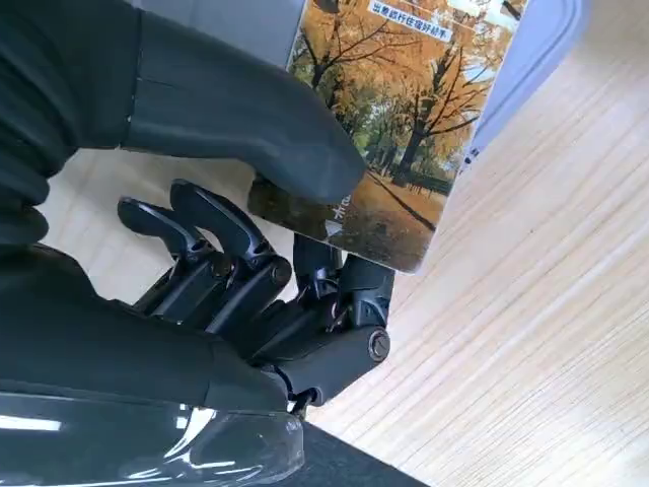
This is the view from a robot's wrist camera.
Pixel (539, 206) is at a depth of 0.167 m.
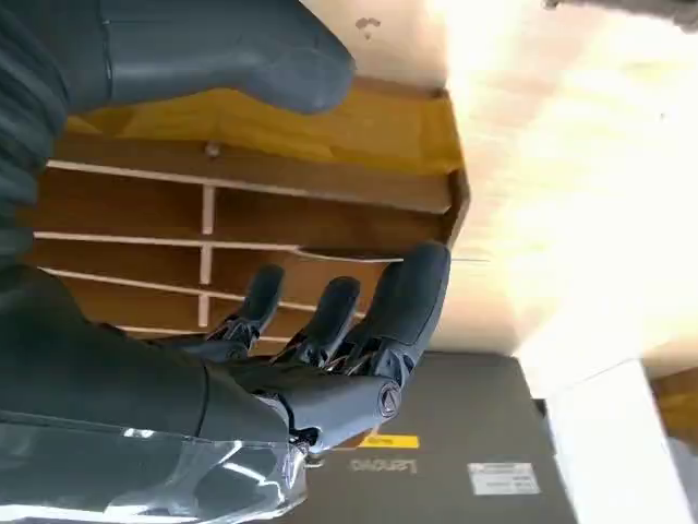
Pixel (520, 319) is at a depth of 0.464 m.
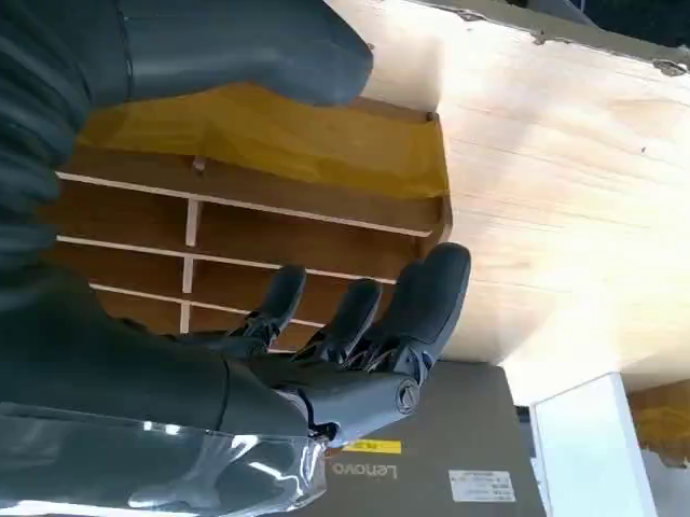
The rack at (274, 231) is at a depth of 0.212 m.
